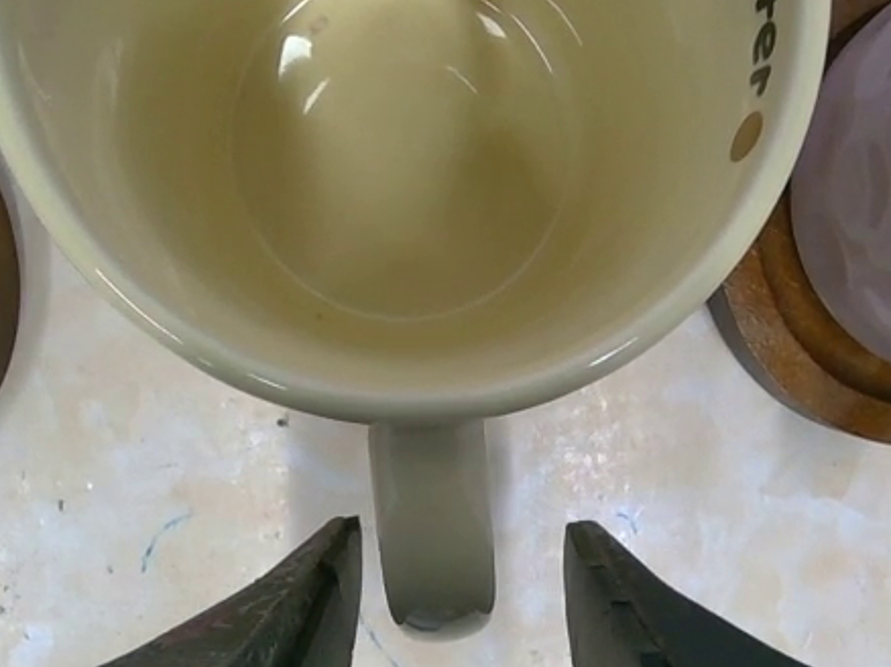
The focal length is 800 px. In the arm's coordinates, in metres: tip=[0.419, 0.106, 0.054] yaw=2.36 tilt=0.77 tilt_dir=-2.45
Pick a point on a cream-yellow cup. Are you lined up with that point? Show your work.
Cream-yellow cup: at (409, 182)
Spot straight below the gripper: (451, 497)
Offset right in the image: about -0.010 m
Offset up in the image: about 0.068 m
Image right, in the arm's axes = (cos(yaw), sin(yaw)) = (cos(2.36), sin(2.36)) = (-0.710, 0.704)
Image up, in the arm's axes = (-sin(yaw), cos(yaw)) = (-0.704, -0.710)
Move = offset right * image right + offset up * image up = -0.010 * (-0.710, 0.704) + 0.068 * (-0.704, -0.710) = (-0.041, -0.055) m
Goal = tip + move = (0.419, 0.106) + (-0.041, -0.055) = (0.378, 0.051) m
Distance to move = sqrt((-0.041)^2 + (-0.055)^2) = 0.069 m
Lined up (within 0.02 m)? 0.069 >= 0.02, so no
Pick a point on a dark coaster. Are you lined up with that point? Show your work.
Dark coaster: at (776, 324)
Spot straight below the gripper: (451, 497)
Offset right in the image: about 0.071 m
Offset up in the image: about 0.041 m
Image right, in the arm's axes = (cos(yaw), sin(yaw)) = (cos(2.36), sin(2.36)) = (-0.710, 0.704)
Image up, in the arm's axes = (-sin(yaw), cos(yaw)) = (-0.704, -0.710)
Move = offset right * image right + offset up * image up = 0.071 * (-0.710, 0.704) + 0.041 * (-0.704, -0.710) = (-0.079, 0.021) m
Goal = tip + move = (0.419, 0.106) + (-0.079, 0.021) = (0.340, 0.127) m
Distance to move = sqrt((-0.079)^2 + 0.021^2) = 0.082 m
Lined up (within 0.02 m)? 0.082 >= 0.02, so no
